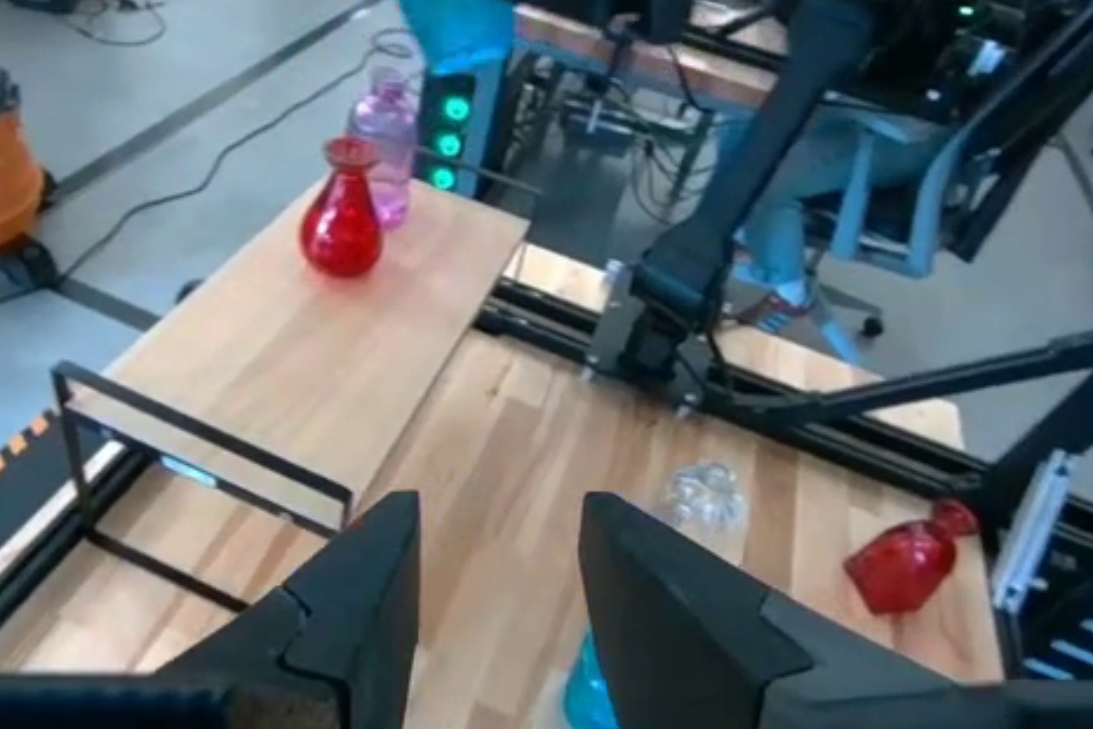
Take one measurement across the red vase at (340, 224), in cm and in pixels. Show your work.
Actual size ≈ 10.7 cm
Endpoints: (340, 137), (340, 276)
Apparent size = 276 − 137 = 139 px
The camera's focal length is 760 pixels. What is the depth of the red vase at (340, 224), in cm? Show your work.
Depth = focal length × actual size / apparent size = 760 × 10.7 / 139 = 58.5 cm
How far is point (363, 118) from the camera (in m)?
0.62
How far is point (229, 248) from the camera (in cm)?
227.0
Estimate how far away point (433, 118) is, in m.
1.91
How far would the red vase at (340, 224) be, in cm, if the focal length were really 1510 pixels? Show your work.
Depth = focal length × actual size / apparent size = 1510 × 10.7 / 139 = 116.2 cm
